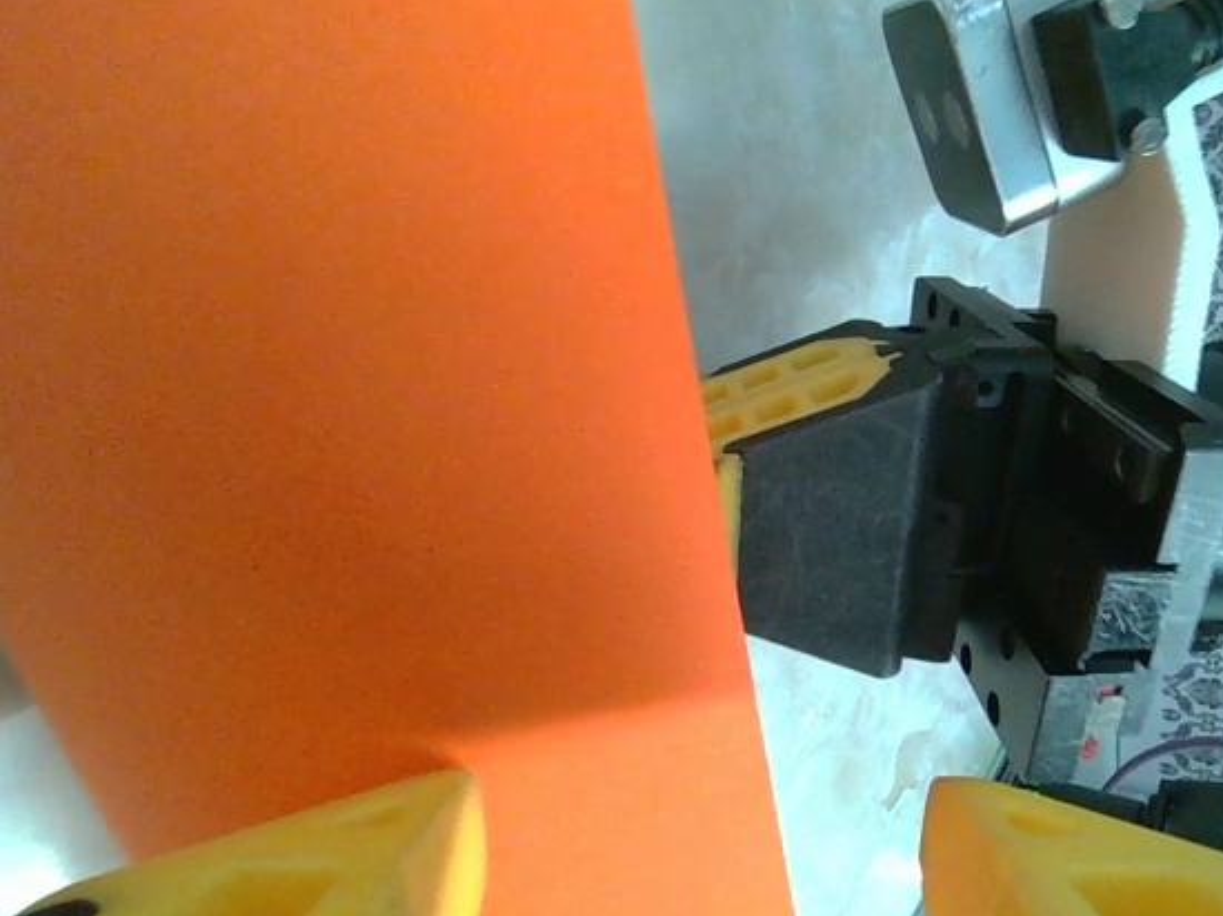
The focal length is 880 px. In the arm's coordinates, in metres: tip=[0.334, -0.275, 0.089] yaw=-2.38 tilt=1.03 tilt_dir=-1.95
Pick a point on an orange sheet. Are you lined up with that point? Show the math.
Orange sheet: pixel (359, 496)
Where the gripper would land if lowered vertically: (603, 786)
Error right in the image ~ -0.023 m
Error up in the image ~ 0.036 m
Image right, in the arm's axes = (cos(yaw), sin(yaw)) = (cos(-2.38), sin(-2.38)) = (-0.724, -0.690)
Image up, in the arm's axes = (-sin(yaw), cos(yaw)) = (0.690, -0.724)
Move = error right * image right + error up * image up = -0.023 * (-0.724, -0.690) + 0.036 * (0.690, -0.724) = (0.041, -0.010) m
New position = tip + move = (0.334, -0.275) + (0.041, -0.010) = (0.375, -0.285) m
Length of the move = sqrt(0.041**2 + (-0.010)**2) = 0.042 m
Lined up (within 0.02 m)? 0.042 >= 0.02, so no
